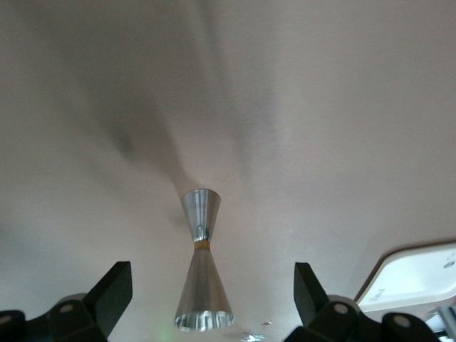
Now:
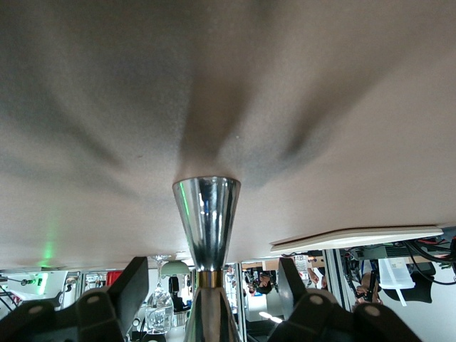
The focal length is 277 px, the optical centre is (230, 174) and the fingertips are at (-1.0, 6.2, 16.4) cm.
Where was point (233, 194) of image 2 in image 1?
[214, 202]
